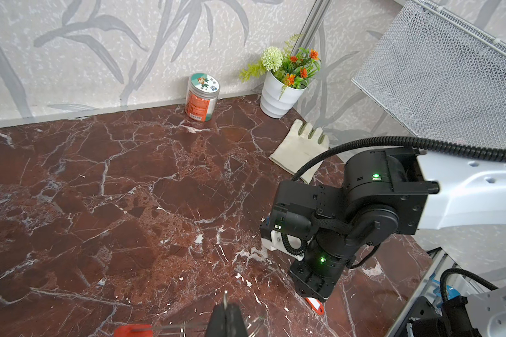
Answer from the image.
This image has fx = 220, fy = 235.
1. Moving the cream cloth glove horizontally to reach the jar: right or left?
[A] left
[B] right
A
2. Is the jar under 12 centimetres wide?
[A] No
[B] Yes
B
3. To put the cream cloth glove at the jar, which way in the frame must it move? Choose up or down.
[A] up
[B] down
A
